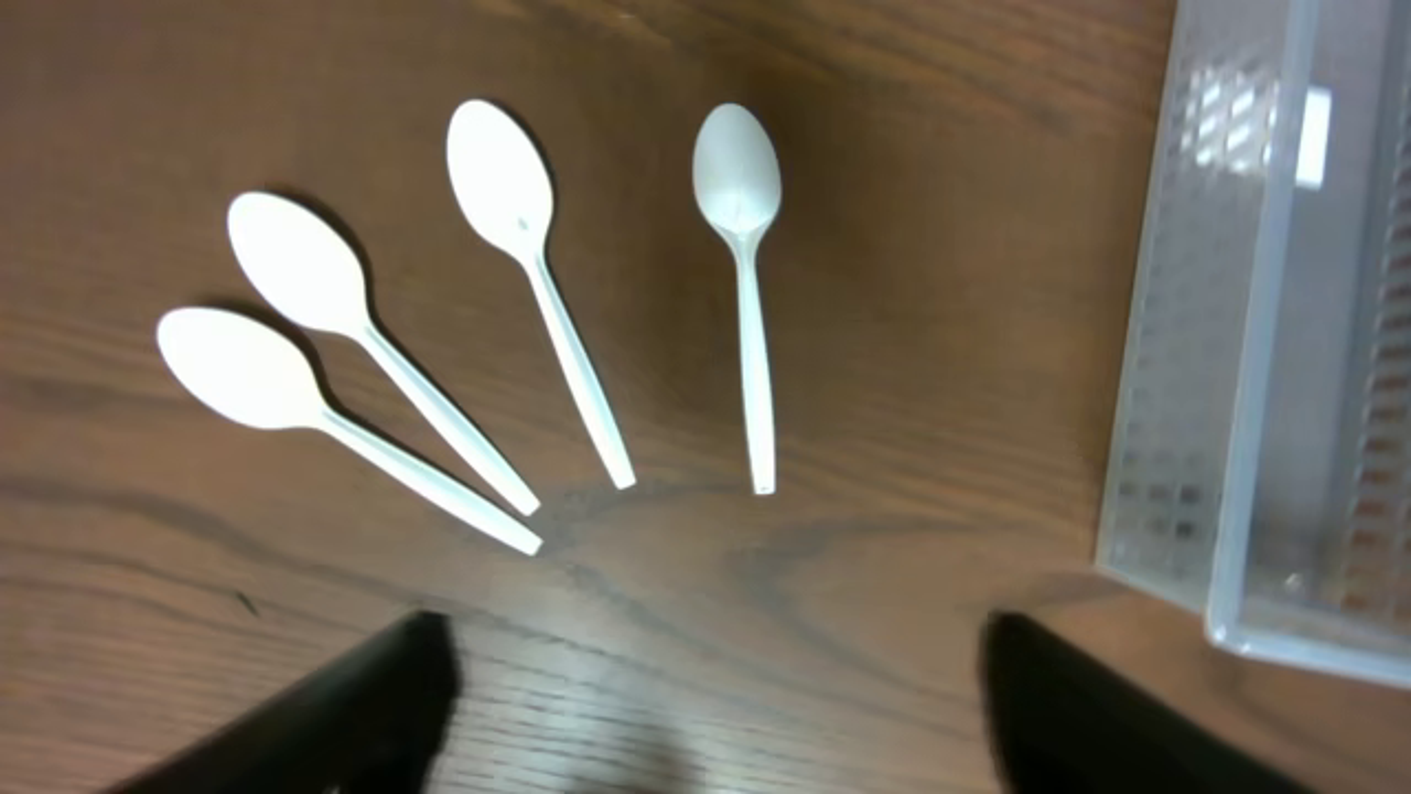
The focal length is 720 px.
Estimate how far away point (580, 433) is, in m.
0.299
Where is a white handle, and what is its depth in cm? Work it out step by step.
Pixel: (448, 495)
Edges: (325, 421), (537, 548)
Size in the image = sqrt((537 - 325)^2 + (548 - 421)^2) = 247 px
Real size ≈ 10.0 cm
Distance = focal length * real size / size in the image = 720 * 10.0 / 247 = 29.1 cm
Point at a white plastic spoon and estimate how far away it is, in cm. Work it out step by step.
Pixel: (737, 164)
Edges: (729, 104), (768, 492)
Size in the image = sqrt((768 - 729)^2 + (492 - 104)^2) = 390 px
Real size ≈ 16.9 cm
Distance = focal length * real size / size in the image = 720 * 16.9 / 390 = 31.2 cm
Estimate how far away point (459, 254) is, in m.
0.301
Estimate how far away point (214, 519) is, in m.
0.288
